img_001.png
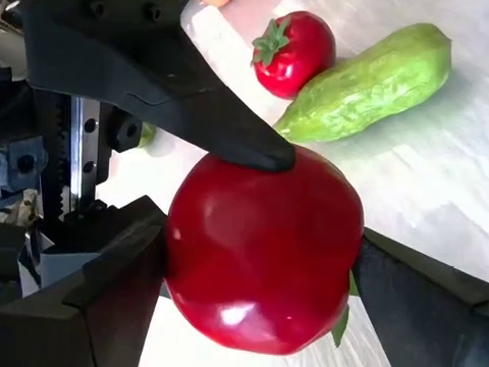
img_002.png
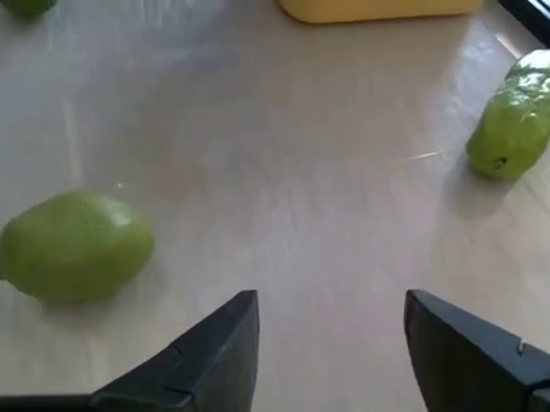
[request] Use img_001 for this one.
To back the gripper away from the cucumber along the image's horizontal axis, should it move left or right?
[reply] left
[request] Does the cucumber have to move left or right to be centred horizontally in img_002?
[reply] left
